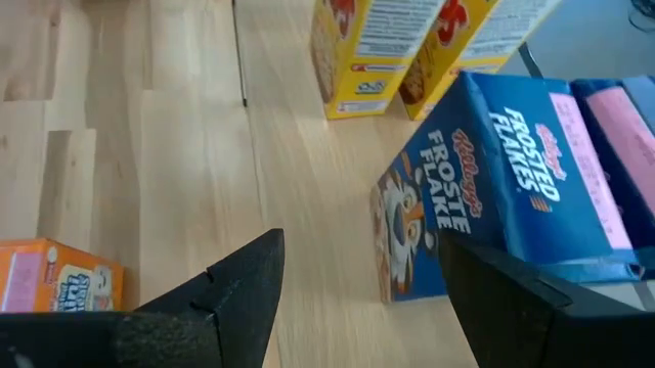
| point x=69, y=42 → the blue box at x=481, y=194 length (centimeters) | 49.0 |
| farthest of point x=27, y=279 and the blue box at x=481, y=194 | point x=27, y=279 |
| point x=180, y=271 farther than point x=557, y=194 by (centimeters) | 22.3 |
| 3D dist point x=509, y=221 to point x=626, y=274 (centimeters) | 4.4 |
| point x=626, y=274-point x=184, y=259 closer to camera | point x=626, y=274 |
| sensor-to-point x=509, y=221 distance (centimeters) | 9.3 |
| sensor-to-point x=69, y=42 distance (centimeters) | 38.9 |
